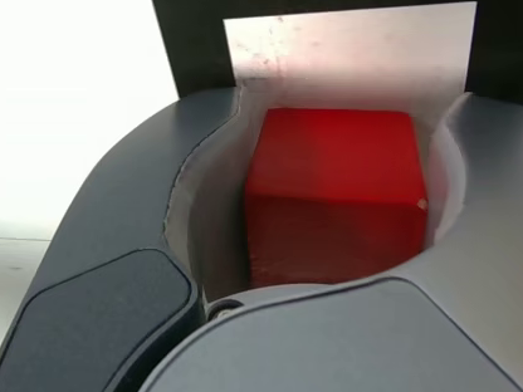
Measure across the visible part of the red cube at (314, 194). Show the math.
Actual size ≈ 4.0 cm
Edges: (244, 199), (423, 188)
Apparent size = √((423 - 244)² + (199 - 188)²) = 179 px
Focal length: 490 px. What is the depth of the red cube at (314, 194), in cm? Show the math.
Depth = focal length × actual size / apparent size = 490 × 4.0 / 179 = 10.9 cm
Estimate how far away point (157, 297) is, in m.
0.069
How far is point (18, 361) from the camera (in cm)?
6.3
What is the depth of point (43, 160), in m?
0.174
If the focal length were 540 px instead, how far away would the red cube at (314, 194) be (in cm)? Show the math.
Depth = focal length × actual size / apparent size = 540 × 4.0 / 179 = 12.1 cm
